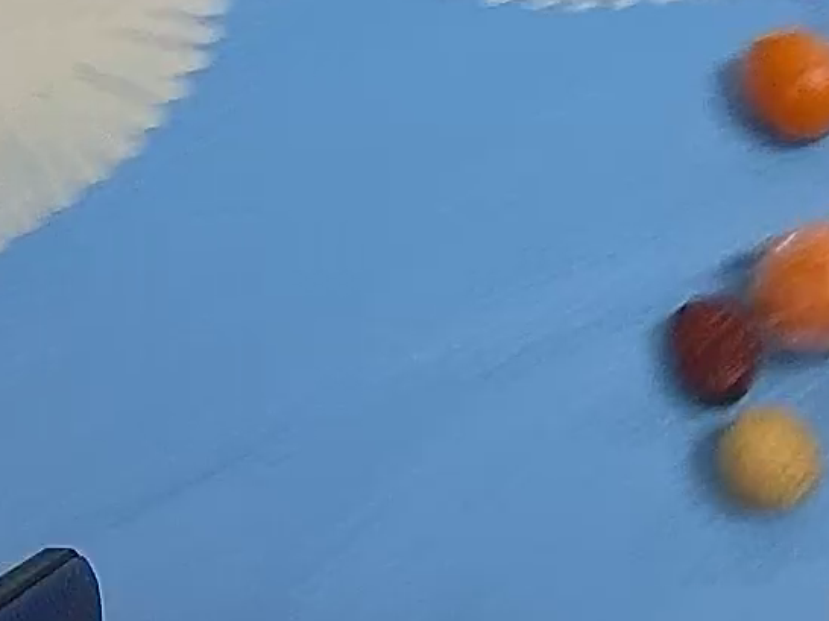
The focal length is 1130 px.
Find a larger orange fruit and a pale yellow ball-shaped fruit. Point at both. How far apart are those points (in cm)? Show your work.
Larger orange fruit: at (820, 287), depth: about 30.1 cm
Pale yellow ball-shaped fruit: at (767, 460), depth: about 28.5 cm
Gap across the image: about 4.9 cm
Depth gap = 30.1 - 28.5 = 1.6 cm
Distance = sqrt(gap across the image^2 + depth gap^2) = sqrt(4.9^2 + 1.6^2) = 5.2 cm
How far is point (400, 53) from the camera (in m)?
0.398
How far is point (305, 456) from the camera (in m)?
0.313
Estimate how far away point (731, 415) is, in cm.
31.1
